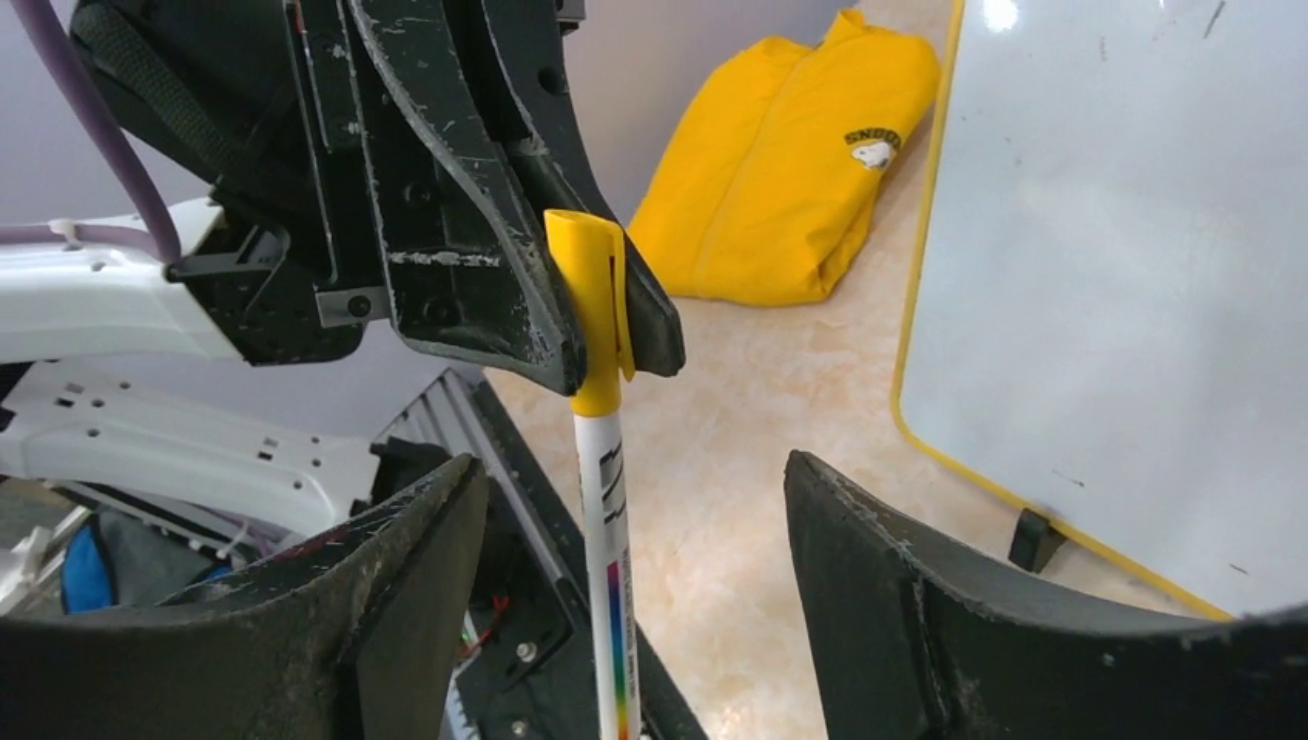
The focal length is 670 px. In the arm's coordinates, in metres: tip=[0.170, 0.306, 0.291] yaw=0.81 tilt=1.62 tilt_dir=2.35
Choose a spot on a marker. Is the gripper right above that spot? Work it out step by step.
Marker: at (588, 242)
Spot straight below the gripper: (636, 466)
Error right in the picture ≈ 0.017 m (as if seen from straight overhead; perspective puts the point's pixel left of the landing spot)
Error up in the picture ≈ 0.017 m
Picture right, in the arm's axes = (cos(yaw), sin(yaw)) = (cos(0.81), sin(0.81)) = (0.689, 0.724)
Picture up, in the arm's axes = (-sin(yaw), cos(yaw)) = (-0.724, 0.689)
Move = error right · picture right + error up · picture up = 0.017 · (0.689, 0.724) + 0.017 · (-0.724, 0.689) = (-0.001, 0.024) m
Goal = tip + move = (0.170, 0.306) + (-0.001, 0.024) = (0.169, 0.330) m
Length of the move = √((-0.001)² + 0.024²) = 0.024 m
Lined up (within 0.02 m)? 0.024 ≥ 0.02, so no
